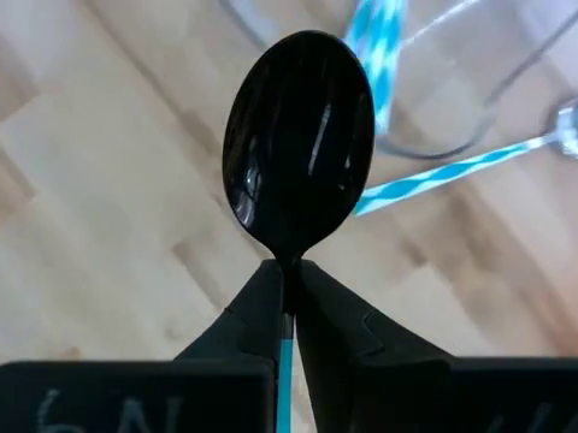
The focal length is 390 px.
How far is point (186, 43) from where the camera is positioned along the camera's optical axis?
0.802 feet

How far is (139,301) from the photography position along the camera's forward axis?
0.249 m

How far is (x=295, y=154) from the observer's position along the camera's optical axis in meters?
0.088

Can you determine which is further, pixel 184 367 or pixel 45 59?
pixel 45 59

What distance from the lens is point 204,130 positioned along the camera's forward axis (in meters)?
0.248

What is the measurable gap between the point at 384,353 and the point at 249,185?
4.7cm

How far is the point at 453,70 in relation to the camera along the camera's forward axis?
0.266 meters

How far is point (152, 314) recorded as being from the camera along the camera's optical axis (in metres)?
0.250

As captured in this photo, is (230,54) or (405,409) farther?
(230,54)

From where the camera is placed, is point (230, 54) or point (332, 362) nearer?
point (332, 362)

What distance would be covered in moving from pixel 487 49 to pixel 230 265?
221 mm

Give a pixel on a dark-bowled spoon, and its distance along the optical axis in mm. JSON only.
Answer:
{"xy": [300, 146], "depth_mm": 87}

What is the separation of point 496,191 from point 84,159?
0.272 meters

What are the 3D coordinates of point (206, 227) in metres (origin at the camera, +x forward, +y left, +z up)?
(0.252, 0.054, -0.007)

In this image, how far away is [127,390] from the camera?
0.033m

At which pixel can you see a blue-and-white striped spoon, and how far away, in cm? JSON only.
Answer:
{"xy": [502, 154], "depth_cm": 26.1}

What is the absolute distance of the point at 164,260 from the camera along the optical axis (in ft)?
0.818

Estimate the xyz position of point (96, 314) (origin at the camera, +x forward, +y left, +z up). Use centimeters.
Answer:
(24.6, 12.5, -6.4)

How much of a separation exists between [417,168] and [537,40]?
11.8cm
